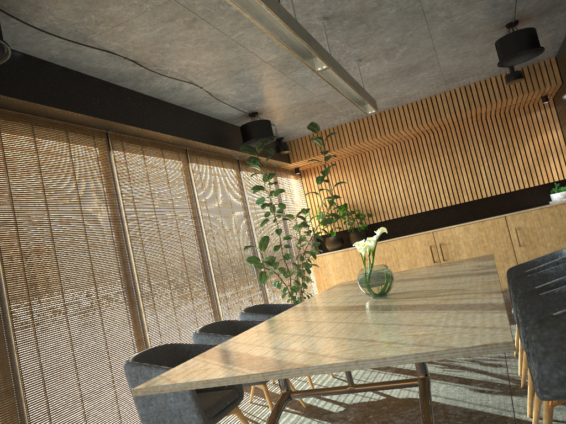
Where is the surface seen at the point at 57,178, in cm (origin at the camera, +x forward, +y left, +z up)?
(433, 200, 30)

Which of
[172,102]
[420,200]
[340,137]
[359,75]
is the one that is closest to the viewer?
[172,102]

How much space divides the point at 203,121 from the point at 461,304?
462cm

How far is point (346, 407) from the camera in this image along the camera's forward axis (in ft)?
14.1

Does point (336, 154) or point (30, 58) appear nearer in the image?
point (30, 58)

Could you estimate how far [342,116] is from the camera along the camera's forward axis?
837cm

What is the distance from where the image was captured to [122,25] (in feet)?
12.9

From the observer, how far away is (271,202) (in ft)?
25.2

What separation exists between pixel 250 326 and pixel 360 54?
3.31 meters

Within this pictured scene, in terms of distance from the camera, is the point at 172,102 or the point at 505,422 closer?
the point at 505,422

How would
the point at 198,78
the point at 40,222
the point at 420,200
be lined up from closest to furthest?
the point at 40,222, the point at 198,78, the point at 420,200

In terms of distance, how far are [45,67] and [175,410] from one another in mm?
3019

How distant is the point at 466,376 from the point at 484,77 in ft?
17.2

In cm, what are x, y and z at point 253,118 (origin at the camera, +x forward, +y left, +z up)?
(706, 42, 134)

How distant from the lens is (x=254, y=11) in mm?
2941

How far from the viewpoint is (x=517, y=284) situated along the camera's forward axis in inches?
153

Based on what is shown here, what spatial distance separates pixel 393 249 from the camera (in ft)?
29.8

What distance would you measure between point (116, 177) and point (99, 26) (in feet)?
5.44

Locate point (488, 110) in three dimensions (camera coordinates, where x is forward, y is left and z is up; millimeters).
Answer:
(8388, -3514, 1736)

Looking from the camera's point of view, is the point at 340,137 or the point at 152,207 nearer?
the point at 152,207

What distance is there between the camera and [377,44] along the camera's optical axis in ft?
18.0

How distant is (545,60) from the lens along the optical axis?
25.1 feet

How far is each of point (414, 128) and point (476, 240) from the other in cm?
224
